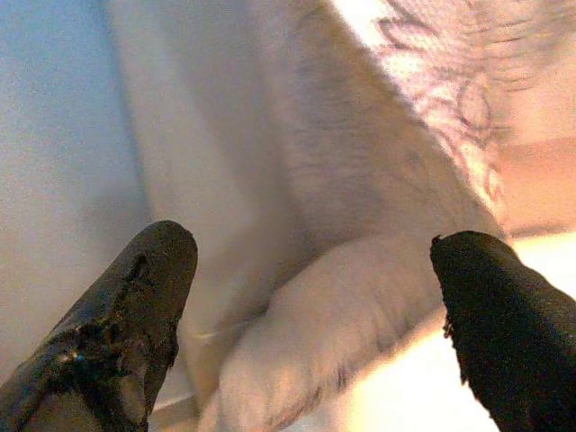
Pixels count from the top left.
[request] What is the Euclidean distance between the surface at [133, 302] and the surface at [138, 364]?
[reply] 0.011 m
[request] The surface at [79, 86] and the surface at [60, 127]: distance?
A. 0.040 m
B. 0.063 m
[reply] A. 0.040 m
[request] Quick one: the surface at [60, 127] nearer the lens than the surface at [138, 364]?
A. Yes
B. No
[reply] B. No
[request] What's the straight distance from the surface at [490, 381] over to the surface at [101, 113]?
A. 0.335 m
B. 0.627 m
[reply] A. 0.335 m
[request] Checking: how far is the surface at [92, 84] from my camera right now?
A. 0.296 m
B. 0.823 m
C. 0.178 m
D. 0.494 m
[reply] A. 0.296 m
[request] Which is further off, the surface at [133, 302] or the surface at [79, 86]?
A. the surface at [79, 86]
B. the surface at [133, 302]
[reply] A. the surface at [79, 86]
